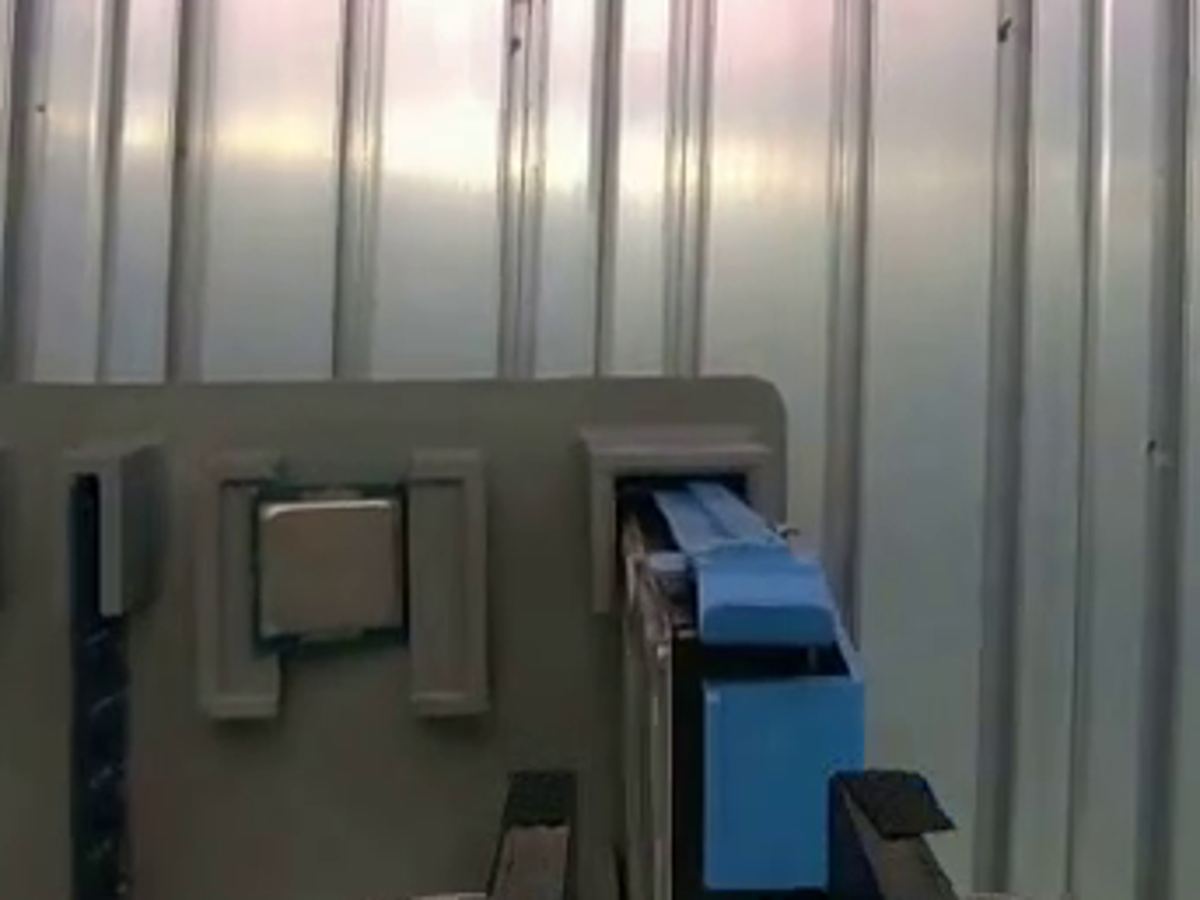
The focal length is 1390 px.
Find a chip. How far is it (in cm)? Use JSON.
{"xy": [320, 565], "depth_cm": 31.4}
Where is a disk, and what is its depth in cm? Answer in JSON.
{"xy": [739, 677], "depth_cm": 17.6}
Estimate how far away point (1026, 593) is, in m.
0.338
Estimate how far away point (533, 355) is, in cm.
33.5
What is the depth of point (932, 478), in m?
0.338
